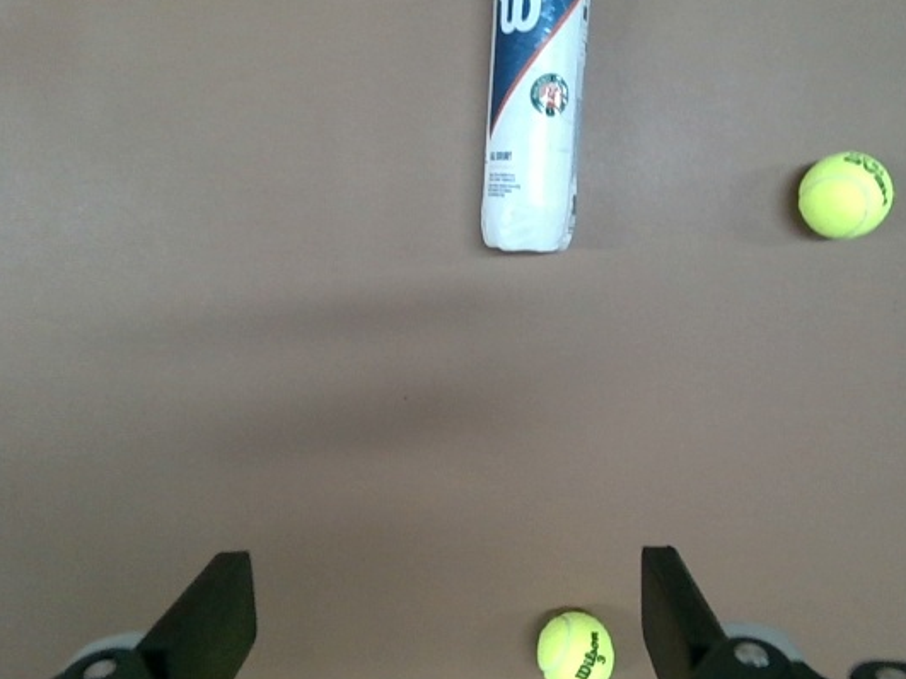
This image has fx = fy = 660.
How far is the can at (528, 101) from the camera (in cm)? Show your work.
Actual size ≈ 7.0 cm
Opposite edges: (490, 99), (580, 106)
Size in the image = √((580 − 490)² + (106 − 99)²) = 90 px
Distance = focal length × actual size / size in the image = 660 × 7.0 / 90 = 51.3 cm
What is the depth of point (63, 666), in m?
0.650
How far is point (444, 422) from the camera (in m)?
0.594
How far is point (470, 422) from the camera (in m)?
0.593
